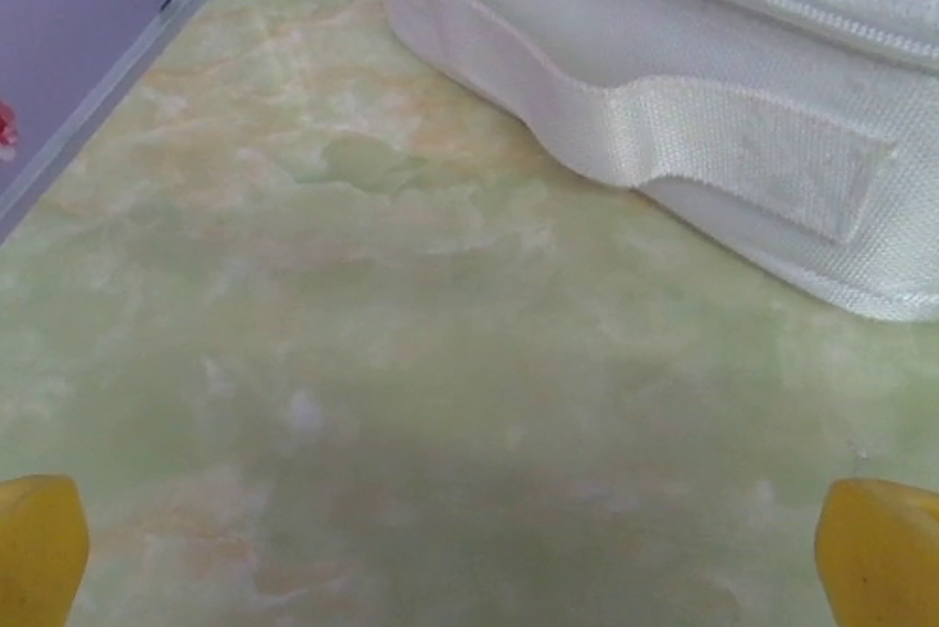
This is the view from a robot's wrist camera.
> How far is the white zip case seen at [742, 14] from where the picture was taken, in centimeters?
16.3cm
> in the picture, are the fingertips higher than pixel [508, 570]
Yes
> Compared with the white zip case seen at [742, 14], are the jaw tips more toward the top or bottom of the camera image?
Bottom
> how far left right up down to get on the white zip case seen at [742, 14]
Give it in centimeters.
Right 6.4cm, up 3.6cm
